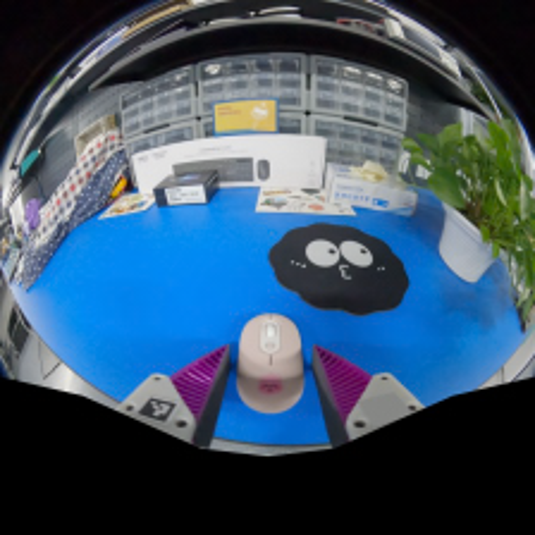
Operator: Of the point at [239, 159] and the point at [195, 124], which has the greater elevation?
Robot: the point at [195, 124]
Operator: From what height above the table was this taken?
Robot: 20.0cm
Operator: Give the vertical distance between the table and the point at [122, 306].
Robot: 0.0cm
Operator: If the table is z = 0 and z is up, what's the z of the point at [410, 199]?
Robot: 4.8cm
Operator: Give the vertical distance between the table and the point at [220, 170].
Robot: 5.4cm
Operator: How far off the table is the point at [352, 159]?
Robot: 8.1cm
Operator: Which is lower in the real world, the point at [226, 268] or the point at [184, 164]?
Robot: the point at [226, 268]
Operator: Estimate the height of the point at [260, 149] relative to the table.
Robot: 10.6cm
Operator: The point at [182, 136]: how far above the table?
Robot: 15.4cm
